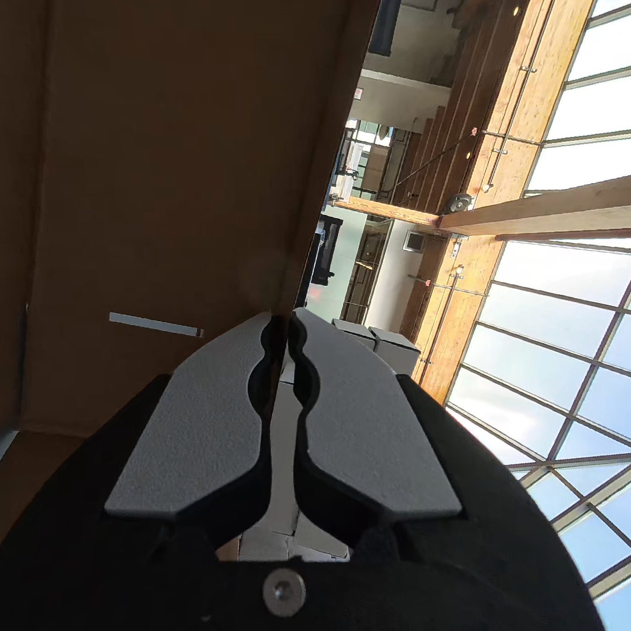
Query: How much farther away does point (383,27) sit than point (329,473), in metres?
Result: 2.256 meters
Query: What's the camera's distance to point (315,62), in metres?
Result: 0.127 meters
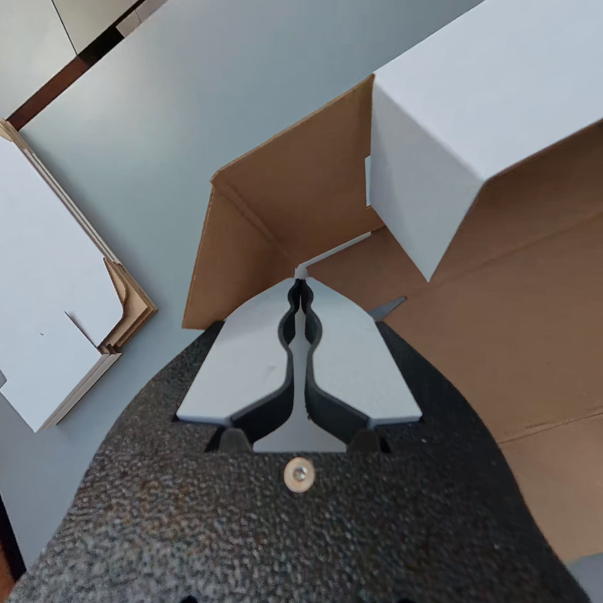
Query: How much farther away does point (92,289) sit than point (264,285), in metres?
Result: 0.070 meters
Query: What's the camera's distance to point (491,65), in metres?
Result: 0.063 meters
